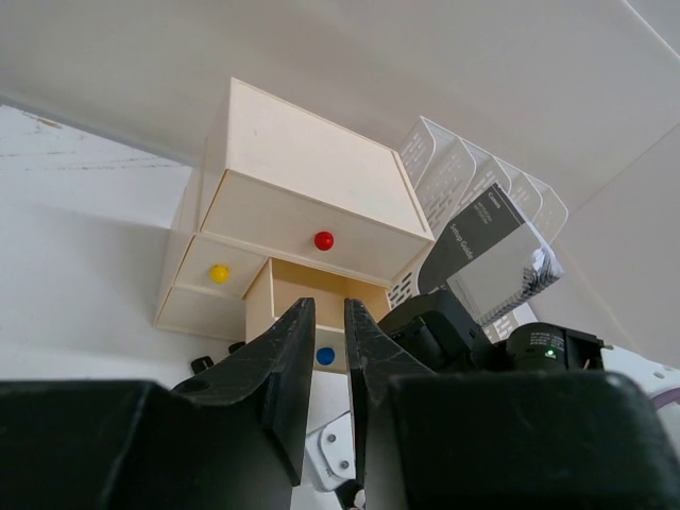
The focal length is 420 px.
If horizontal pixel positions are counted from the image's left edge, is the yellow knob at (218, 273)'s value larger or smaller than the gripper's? smaller
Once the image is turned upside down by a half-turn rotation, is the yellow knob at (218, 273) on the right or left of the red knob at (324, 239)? right
